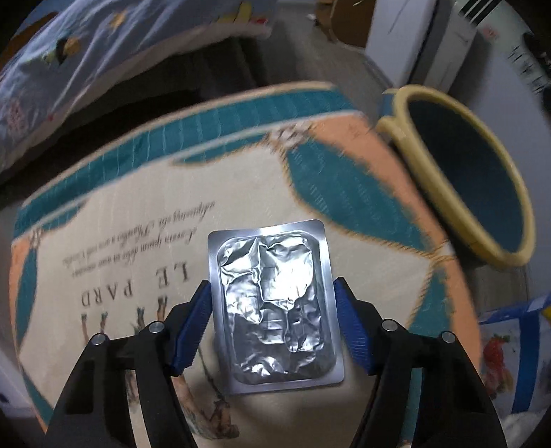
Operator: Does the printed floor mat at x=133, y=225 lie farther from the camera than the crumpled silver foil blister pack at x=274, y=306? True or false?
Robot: True.
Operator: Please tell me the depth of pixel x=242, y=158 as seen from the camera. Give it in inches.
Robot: Pixel x=242, y=158 sits about 6.7 inches away.
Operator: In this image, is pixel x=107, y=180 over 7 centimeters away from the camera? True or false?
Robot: True.
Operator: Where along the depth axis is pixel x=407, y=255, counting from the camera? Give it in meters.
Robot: Its depth is about 0.135 meters.
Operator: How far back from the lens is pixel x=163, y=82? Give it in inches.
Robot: 13.0 inches or so.
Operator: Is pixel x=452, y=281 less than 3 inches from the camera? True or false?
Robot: False.
